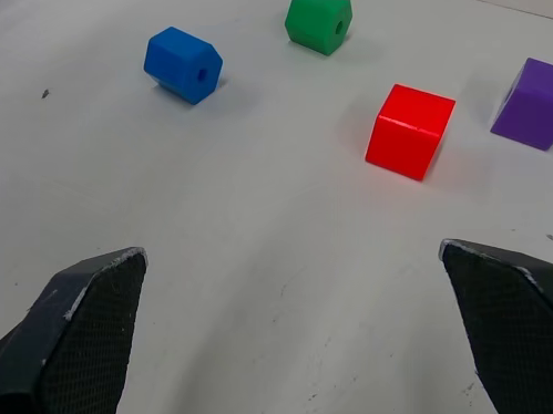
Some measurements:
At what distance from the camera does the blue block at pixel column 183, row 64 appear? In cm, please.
The camera is 21.5 cm from the blue block at pixel column 183, row 64.
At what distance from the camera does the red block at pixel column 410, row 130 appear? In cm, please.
The camera is 19.1 cm from the red block at pixel column 410, row 130.
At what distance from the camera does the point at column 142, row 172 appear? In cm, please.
The camera is 20.2 cm from the point at column 142, row 172.
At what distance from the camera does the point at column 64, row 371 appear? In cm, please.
The camera is 5.9 cm from the point at column 64, row 371.
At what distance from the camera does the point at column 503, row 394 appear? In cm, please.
The camera is 8.1 cm from the point at column 503, row 394.
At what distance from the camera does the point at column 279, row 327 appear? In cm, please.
The camera is 15.9 cm from the point at column 279, row 327.
